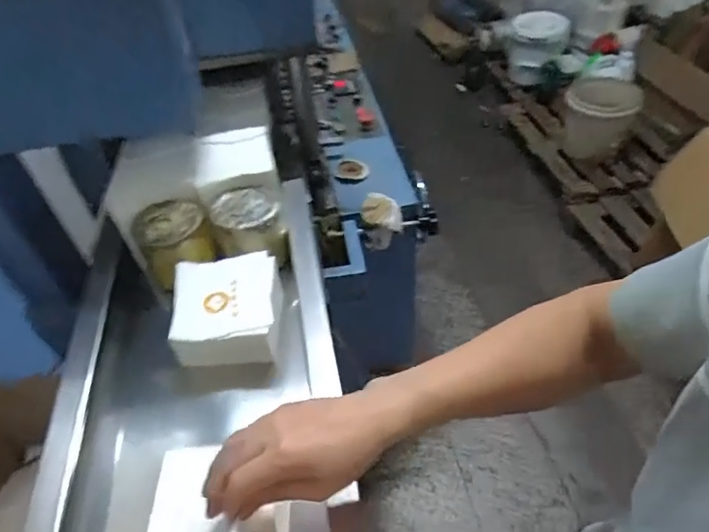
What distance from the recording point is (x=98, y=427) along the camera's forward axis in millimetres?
648

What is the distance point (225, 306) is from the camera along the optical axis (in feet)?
1.998

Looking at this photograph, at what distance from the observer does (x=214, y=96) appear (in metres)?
0.827

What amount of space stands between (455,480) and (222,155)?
43.87 inches

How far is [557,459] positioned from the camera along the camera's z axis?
1416mm

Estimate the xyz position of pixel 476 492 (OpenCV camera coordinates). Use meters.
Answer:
(0.339, 0.630, 1.405)

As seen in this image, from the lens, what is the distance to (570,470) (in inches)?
55.17

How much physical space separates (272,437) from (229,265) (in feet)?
1.066

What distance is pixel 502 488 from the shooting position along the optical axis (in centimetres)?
140.4

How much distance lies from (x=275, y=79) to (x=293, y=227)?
0.924 ft

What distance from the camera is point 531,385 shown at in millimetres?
431

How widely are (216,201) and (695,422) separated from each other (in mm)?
586

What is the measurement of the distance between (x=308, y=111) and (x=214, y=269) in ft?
1.386

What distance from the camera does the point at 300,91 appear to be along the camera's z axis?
2.937ft

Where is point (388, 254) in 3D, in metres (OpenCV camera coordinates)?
(0.073, -0.024, 1.077)

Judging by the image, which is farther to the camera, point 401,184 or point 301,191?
point 401,184

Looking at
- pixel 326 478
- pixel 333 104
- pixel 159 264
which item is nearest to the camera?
pixel 326 478

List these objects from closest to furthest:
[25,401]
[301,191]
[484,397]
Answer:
[484,397] → [301,191] → [25,401]

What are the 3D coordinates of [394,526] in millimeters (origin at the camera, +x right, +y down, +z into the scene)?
(107, 693, 1344)

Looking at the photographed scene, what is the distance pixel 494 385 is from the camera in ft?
1.385

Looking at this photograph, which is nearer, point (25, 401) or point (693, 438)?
point (693, 438)

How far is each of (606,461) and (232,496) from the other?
1.341 metres

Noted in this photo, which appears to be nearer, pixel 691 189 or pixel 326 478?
pixel 326 478
